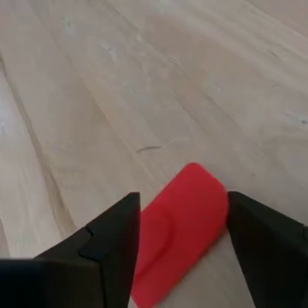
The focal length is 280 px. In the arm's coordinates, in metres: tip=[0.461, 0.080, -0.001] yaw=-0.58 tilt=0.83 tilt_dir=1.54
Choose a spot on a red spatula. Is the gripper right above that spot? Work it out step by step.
Red spatula: pixel (181, 217)
Going straight down, the gripper lands at: (182, 202)
Offset right in the image ≈ 0.001 m
Offset up in the image ≈ -0.007 m
Image right, in the arm's axes = (cos(yaw), sin(yaw)) = (cos(-0.58), sin(-0.58)) = (0.836, -0.548)
Image up, in the arm's axes = (-sin(yaw), cos(yaw)) = (0.548, 0.836)
Move = offset right × image right + offset up × image up = 0.001 × (0.836, -0.548) + (-0.007) × (0.548, 0.836) = (-0.003, -0.006) m
Target = tip + move = (0.461, 0.080) + (-0.003, -0.006) = (0.458, 0.074) m
Length of the move = √((-0.003)² + (-0.006)²) = 0.007 m
Lined up (within 0.02 m)? 0.007 < 0.02, so yes
